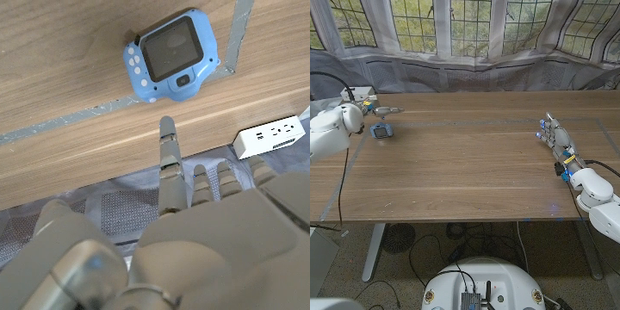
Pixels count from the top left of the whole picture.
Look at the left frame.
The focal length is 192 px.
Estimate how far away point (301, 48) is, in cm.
25.2
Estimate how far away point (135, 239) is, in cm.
43.0
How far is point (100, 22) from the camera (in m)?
0.16
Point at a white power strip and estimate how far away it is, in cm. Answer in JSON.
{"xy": [271, 139], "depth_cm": 43.4}
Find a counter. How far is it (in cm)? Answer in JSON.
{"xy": [5, 86], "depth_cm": 19.1}
